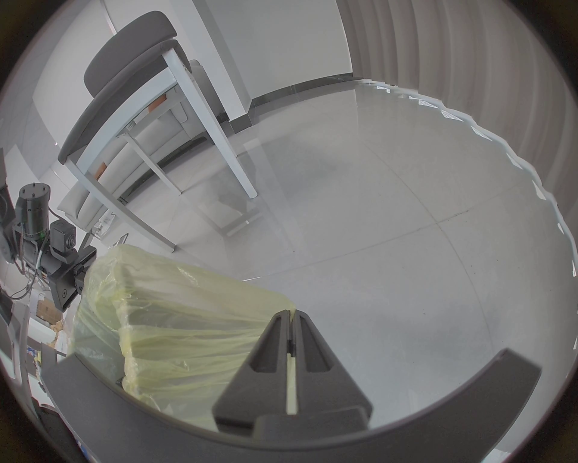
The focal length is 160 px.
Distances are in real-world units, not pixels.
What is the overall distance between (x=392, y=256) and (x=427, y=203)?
6.64 inches

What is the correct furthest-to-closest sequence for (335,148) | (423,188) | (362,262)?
(335,148)
(423,188)
(362,262)

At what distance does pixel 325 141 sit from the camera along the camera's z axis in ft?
1.741

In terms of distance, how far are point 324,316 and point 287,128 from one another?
0.819 meters

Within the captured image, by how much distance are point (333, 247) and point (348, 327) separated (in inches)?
5.79

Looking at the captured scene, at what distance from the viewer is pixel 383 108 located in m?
0.615

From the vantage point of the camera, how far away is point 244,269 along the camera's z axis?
0.331 meters

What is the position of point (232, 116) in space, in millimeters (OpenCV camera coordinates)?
(-376, -768, 860)

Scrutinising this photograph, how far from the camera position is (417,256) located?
234mm

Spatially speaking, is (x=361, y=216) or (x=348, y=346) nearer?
(x=348, y=346)

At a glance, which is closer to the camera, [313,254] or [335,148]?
[313,254]

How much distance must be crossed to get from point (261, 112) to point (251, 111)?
245 mm

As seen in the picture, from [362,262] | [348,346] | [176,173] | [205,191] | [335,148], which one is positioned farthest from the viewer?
[176,173]

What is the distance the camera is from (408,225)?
270 mm

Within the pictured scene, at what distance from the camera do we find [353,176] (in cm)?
38.8

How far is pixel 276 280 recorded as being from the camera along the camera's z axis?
29.5cm

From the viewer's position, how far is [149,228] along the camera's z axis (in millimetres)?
374

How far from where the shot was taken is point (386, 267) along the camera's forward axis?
244 mm

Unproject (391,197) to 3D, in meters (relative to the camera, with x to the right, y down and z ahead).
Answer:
(0.237, -0.078, 0.317)

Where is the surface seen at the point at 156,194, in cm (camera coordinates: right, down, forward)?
(-90.8, -25.5, 85.1)

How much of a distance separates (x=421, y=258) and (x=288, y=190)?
0.356 meters

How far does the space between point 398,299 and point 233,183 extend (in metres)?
0.590

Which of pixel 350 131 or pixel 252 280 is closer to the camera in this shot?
pixel 252 280
